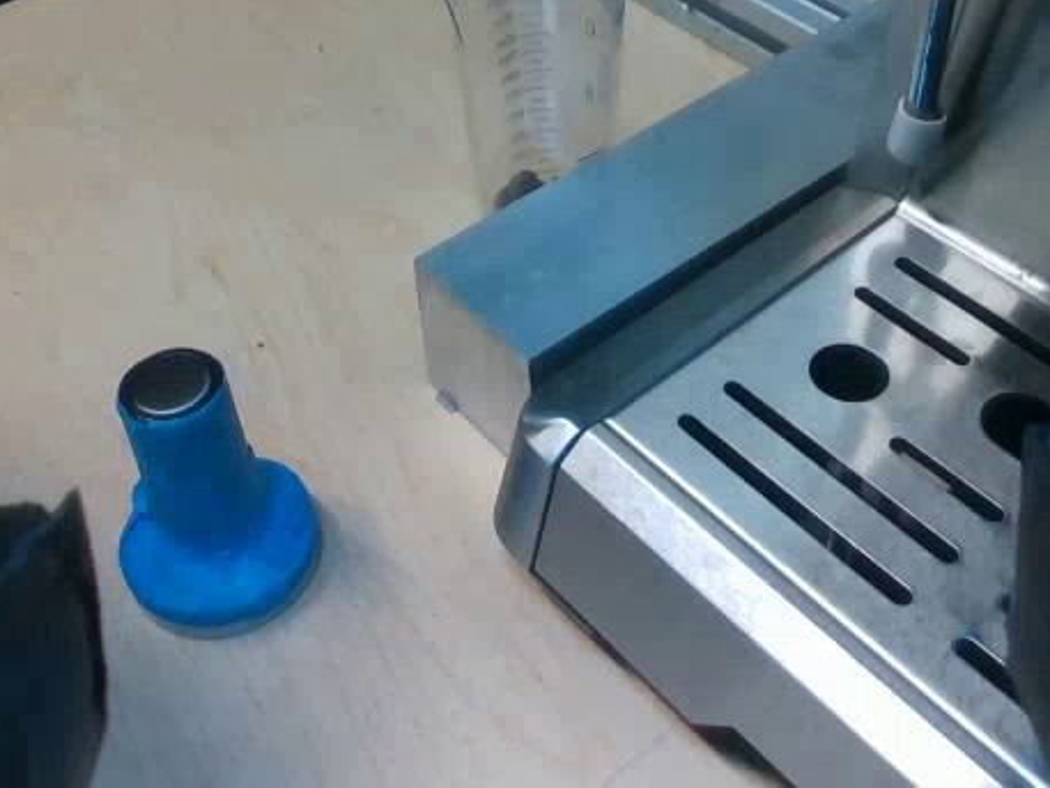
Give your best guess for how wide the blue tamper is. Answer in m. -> Around 0.044 m.
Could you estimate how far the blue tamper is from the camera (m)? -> Around 0.339 m.
